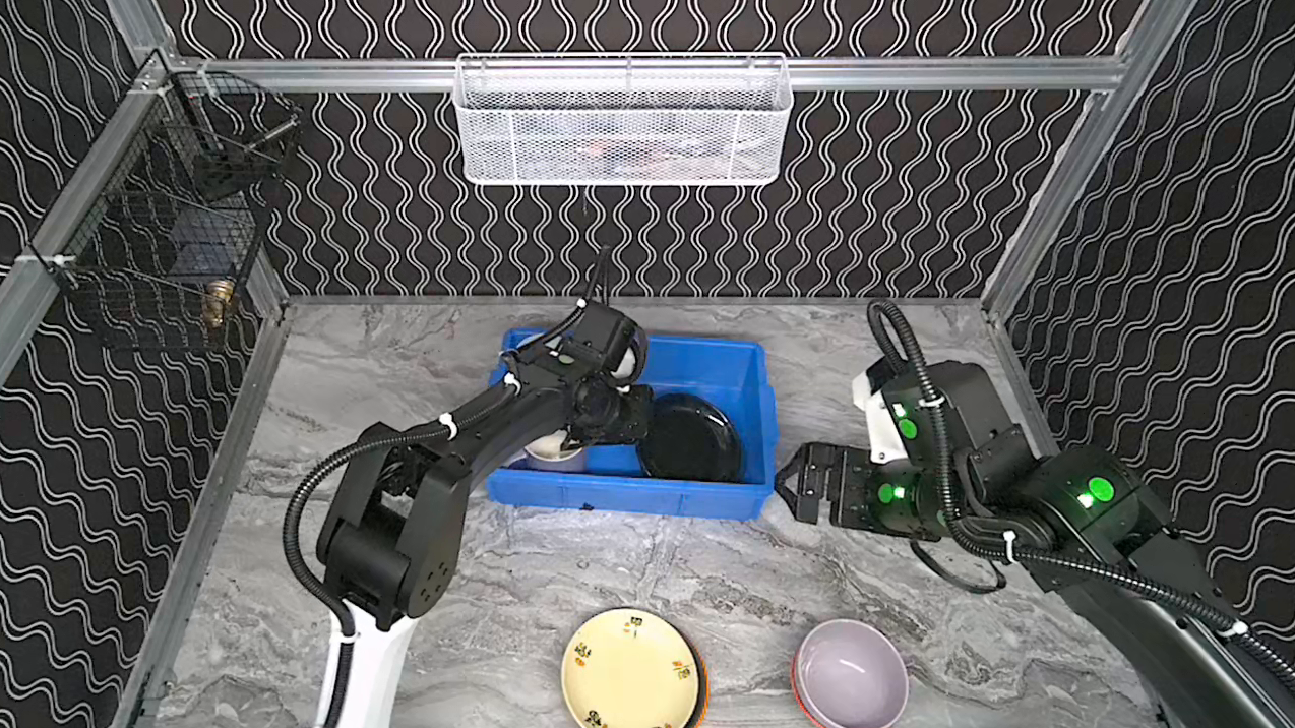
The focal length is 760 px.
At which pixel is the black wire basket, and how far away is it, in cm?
(164, 252), 95.0 cm
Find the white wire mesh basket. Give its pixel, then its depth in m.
(715, 130), 0.963 m
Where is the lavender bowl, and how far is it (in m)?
(850, 678), 0.831 m
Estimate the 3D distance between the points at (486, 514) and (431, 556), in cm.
43.2
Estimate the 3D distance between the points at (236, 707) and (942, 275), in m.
1.16
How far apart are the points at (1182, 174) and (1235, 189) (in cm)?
8.6
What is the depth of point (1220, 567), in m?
0.81
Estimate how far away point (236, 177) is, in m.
0.93
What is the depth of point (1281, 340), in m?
0.73
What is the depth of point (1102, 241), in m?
1.01
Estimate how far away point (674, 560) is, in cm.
94.6
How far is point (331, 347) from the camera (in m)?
1.17
